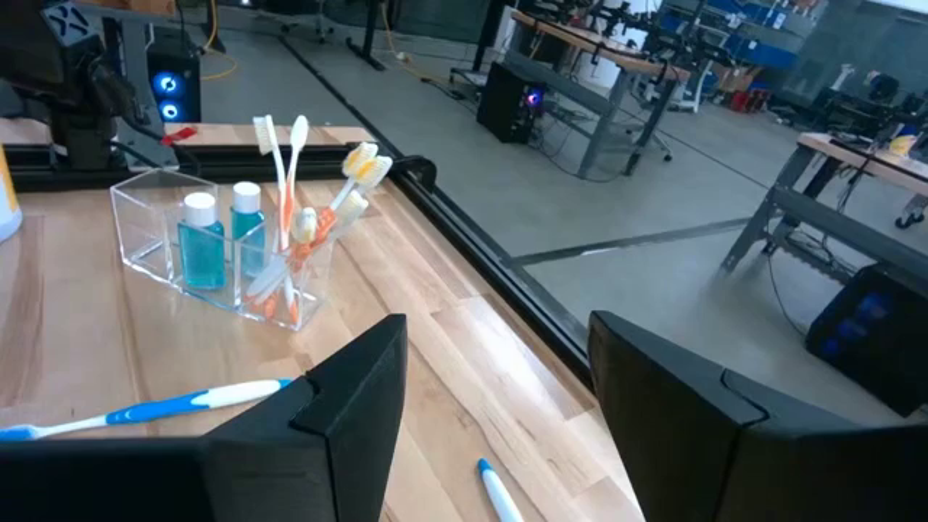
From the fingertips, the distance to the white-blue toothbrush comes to 30.9 cm.
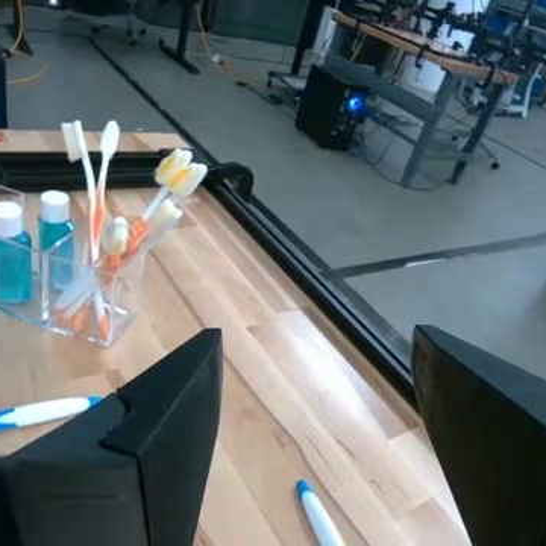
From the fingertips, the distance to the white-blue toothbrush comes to 30.9 cm.
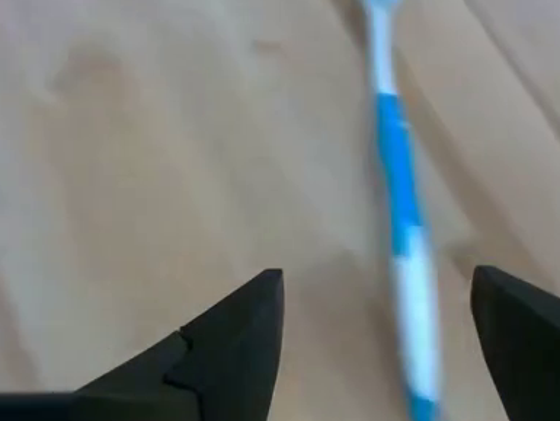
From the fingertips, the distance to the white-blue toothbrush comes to 6.5 cm.
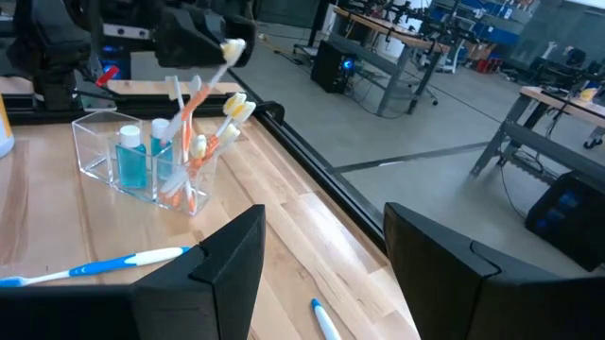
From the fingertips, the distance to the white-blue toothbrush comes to 30.9 cm.
